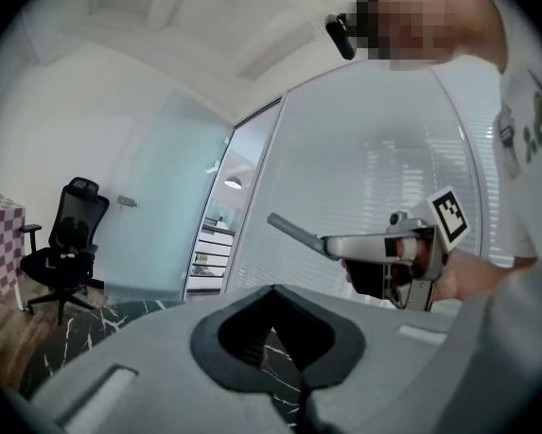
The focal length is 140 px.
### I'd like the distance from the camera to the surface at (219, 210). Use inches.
89.9 in.

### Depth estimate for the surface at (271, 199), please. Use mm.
837 mm.

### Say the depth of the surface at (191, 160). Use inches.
59.3 in.

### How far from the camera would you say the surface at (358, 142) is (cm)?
55.8 cm.

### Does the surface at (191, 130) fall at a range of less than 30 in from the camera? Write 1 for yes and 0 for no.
0

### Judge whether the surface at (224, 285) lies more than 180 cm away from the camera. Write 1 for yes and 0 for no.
0

